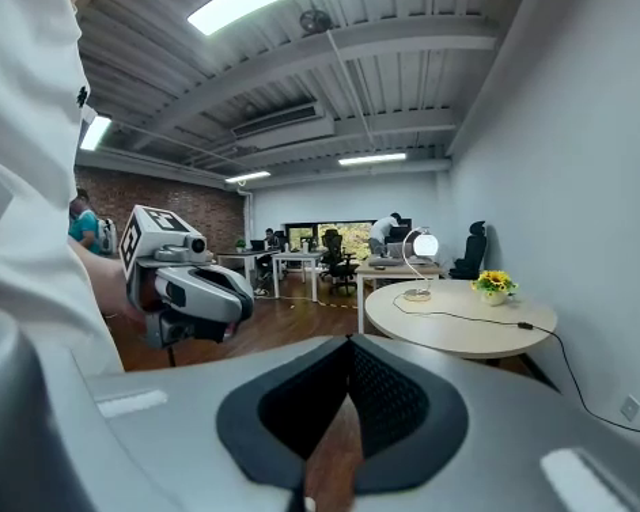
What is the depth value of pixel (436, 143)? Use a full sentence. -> Measured from the camera, pixel (436, 143) is 3.48 meters away.
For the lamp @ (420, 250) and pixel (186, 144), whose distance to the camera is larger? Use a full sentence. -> Between pixel (186, 144) and the lamp @ (420, 250), the one that lies farther from the camera is pixel (186, 144).
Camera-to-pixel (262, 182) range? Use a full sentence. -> Judging by eye, pixel (262, 182) is 4.89 meters from the camera.
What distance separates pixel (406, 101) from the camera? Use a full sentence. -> Seen from the camera, pixel (406, 101) lies at a depth of 2.19 meters.
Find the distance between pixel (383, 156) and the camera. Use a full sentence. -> The distance between the lens and pixel (383, 156) is 3.05 meters.
